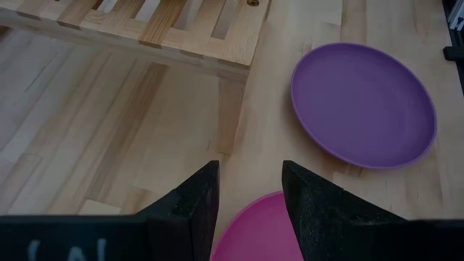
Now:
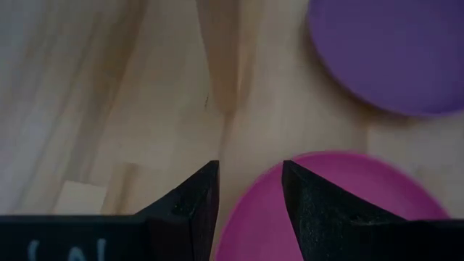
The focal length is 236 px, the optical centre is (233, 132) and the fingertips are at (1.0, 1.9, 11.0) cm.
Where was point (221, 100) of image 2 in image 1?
[222, 145]
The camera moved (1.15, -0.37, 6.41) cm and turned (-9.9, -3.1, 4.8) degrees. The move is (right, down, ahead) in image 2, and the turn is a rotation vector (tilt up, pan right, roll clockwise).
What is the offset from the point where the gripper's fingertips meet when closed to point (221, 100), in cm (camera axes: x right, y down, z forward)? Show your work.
Same point in image 1: (222, 145)
Lens distortion: small
Without the rotation = (222, 145) rotated by (9.9, 3.1, -4.8) degrees = (234, 104)
Shift in x = 234 - 221 = 13 px
Pixels from centre = 234 - 233 = 1 px
Depth = (focal length * move right - pixels from centre * move ahead) / shift = (236 * 1.15 - 1 * 6.41) / 13 = (271.4 - 6.41) / 13 = 264.99 / 13 = 20.4 cm
Right of the camera = (x - centre x) * depth / focal length = (221 - 233) * 20.4 / 236 = -1.0 cm
Down from the camera = (y - centre y) * depth / focal length = (100 - 132) * 20.4 / 236 = -2.8 cm
Offset = (right, down, depth) - fingertips = (-1.0, -2.8, 20.4) - (1.0, 1.9, 11.0) = (-2.0, -4.7, 9.4) cm
Between the fingers? no
